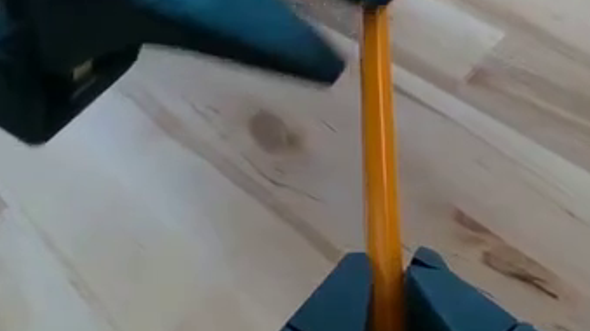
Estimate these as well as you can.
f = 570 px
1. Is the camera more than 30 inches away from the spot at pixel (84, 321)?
no
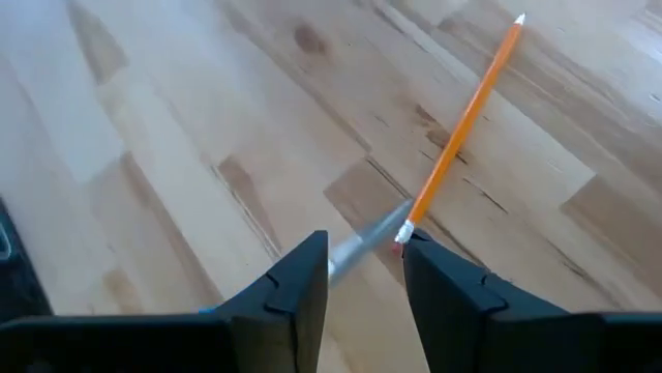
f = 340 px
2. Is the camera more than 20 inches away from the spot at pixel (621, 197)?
no
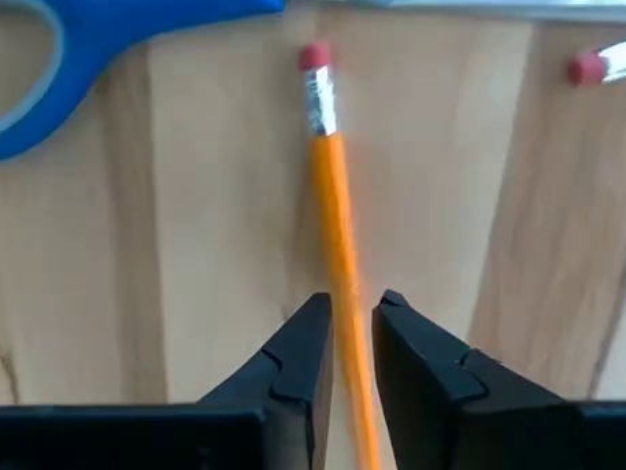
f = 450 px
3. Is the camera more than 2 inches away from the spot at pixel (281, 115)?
yes
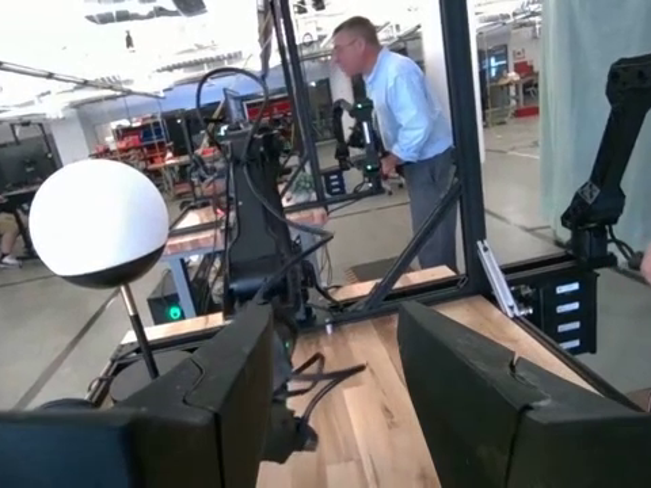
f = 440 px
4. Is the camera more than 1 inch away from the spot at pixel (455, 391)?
yes
